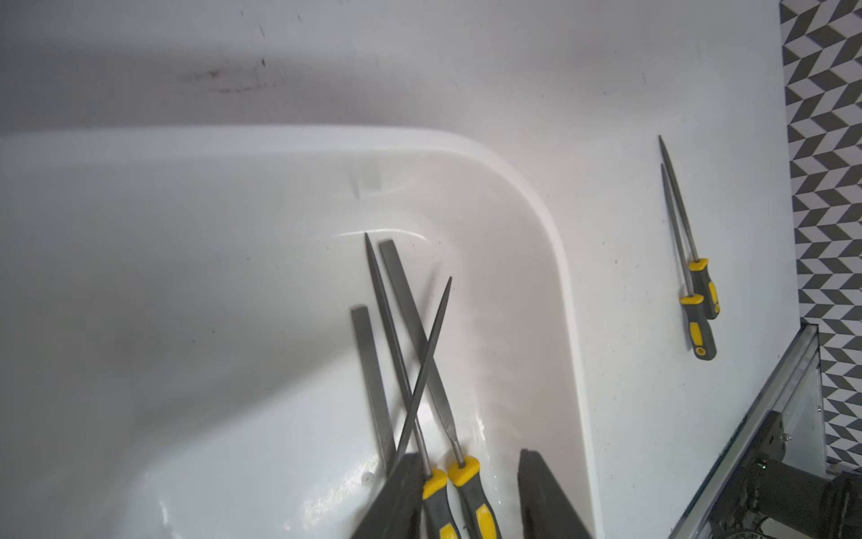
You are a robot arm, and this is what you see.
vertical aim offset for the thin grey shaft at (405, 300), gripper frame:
0.008 m up
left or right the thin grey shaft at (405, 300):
left
